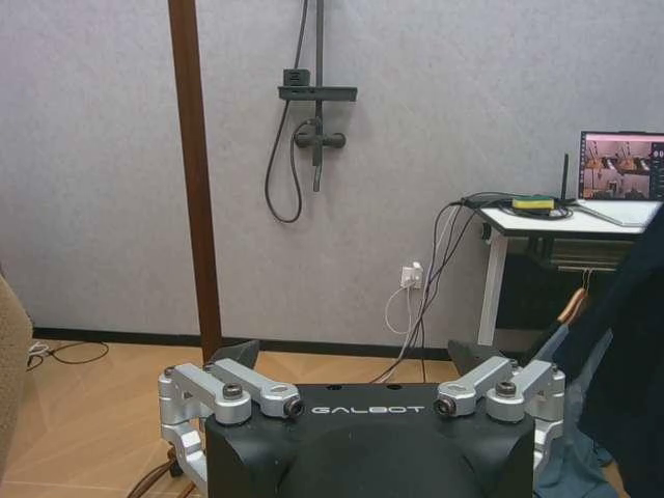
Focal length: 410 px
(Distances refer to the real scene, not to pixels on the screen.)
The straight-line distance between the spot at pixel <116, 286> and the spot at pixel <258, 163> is 0.871 metres.
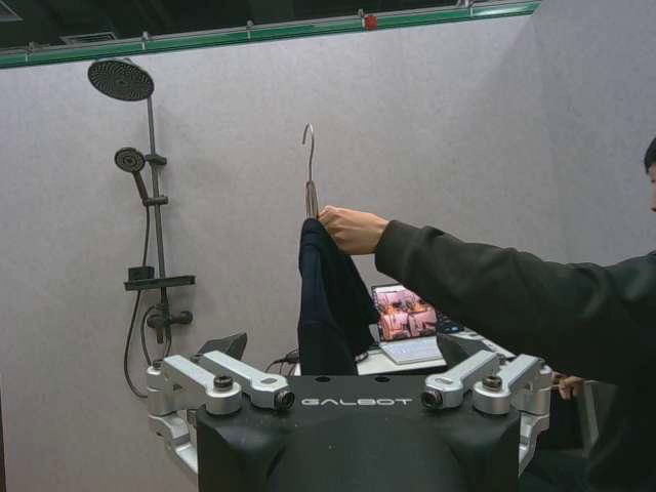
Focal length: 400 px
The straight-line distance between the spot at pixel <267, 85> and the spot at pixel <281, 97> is 0.088 metres.
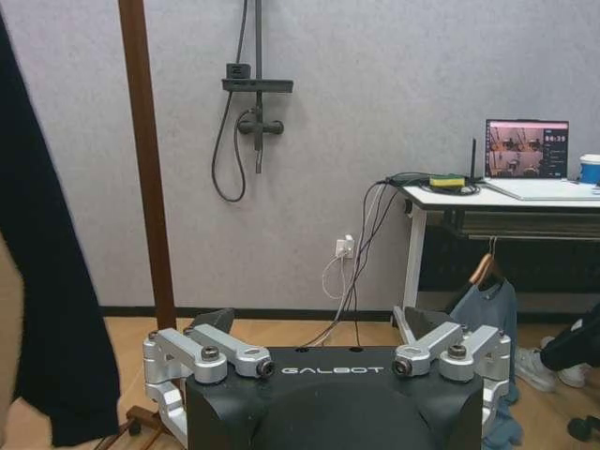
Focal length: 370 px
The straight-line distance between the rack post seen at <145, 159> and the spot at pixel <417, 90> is 1.161 metres.
